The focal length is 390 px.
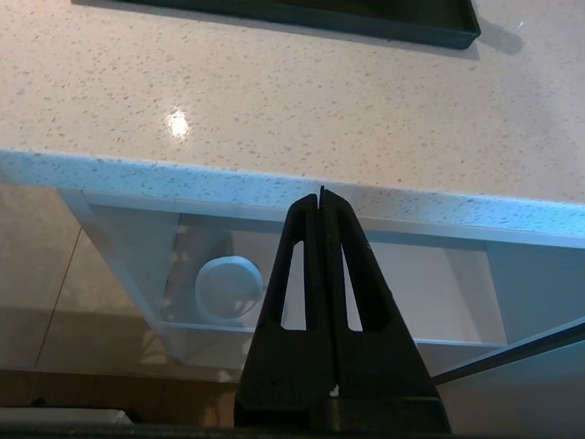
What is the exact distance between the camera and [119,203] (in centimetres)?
27.3

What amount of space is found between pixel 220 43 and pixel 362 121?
0.413ft

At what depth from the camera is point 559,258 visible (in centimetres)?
52.9

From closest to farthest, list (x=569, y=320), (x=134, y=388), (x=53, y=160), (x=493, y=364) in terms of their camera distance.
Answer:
(x=53, y=160)
(x=569, y=320)
(x=493, y=364)
(x=134, y=388)

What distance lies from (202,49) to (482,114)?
217 mm

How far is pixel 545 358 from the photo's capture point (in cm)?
56.3

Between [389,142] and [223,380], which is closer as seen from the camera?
[389,142]

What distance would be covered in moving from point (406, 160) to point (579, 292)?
0.39 metres

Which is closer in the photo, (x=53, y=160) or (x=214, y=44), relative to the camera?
(x=53, y=160)

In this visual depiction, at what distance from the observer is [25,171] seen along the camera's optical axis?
245 millimetres

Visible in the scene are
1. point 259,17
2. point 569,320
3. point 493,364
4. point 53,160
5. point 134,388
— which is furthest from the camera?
point 134,388

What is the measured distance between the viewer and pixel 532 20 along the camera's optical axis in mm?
367

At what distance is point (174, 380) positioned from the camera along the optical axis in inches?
38.01

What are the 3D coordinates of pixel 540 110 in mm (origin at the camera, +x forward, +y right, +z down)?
(308, 194, -85)

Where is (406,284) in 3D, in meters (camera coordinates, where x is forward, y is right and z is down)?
(0.647, 0.185, 0.107)

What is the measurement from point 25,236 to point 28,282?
0.13 m

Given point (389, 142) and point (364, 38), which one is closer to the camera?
point (389, 142)

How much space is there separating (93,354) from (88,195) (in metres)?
0.86

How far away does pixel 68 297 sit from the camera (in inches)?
39.77

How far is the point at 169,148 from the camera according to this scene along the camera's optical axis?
249 mm

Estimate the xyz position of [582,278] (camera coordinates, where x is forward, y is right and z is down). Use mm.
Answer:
(487, 359, 74)

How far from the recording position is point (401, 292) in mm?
641

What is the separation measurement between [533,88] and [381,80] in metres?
0.13
